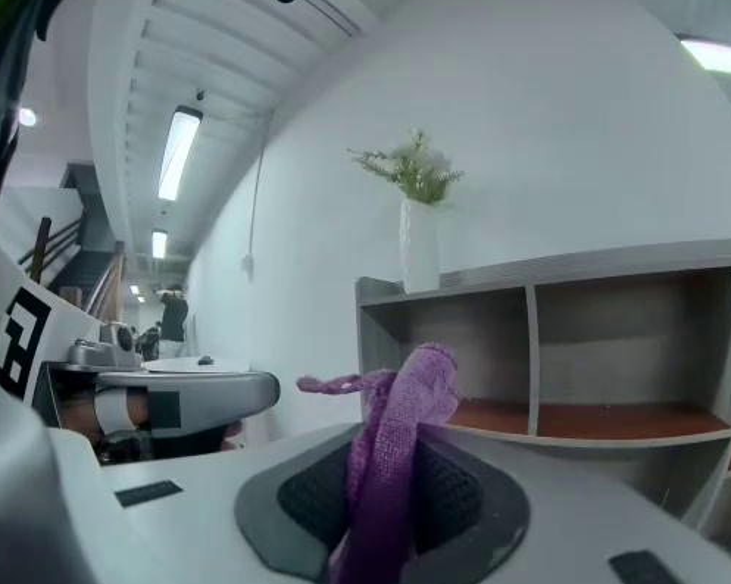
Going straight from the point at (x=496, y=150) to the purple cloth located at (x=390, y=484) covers 57.6 centimetres.
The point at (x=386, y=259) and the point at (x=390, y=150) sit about 26.2 centimetres from each other.
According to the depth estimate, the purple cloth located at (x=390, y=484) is 6.9 centimetres from the camera.
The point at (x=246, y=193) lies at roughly 144.8 centimetres from the camera.
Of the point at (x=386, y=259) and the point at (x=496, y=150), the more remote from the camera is the point at (x=386, y=259).
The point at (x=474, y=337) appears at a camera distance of 40.1 centimetres.
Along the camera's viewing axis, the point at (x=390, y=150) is 38.3 centimetres out.
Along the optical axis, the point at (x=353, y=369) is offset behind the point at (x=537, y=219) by 28.0 centimetres.
